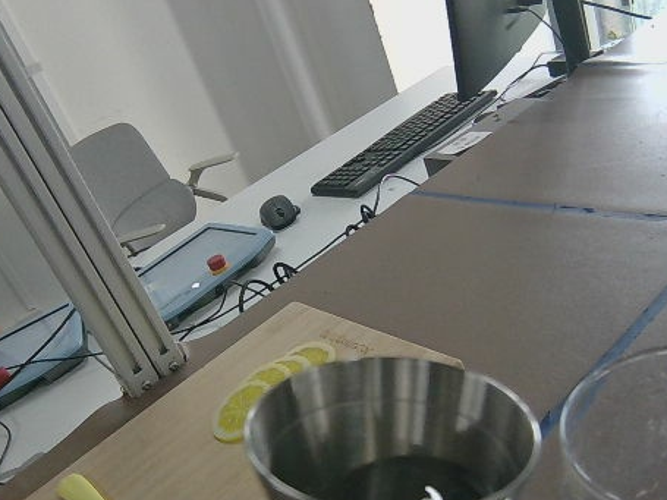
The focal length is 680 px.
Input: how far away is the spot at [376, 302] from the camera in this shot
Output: 0.677 metres.
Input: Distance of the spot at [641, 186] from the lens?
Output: 0.689 metres.
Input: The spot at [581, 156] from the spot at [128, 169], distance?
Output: 1.748 metres.
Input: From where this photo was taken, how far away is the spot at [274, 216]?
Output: 1.244 metres.
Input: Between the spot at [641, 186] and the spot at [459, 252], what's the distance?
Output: 0.191 metres.
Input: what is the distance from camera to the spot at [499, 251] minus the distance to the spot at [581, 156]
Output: -0.125 metres.
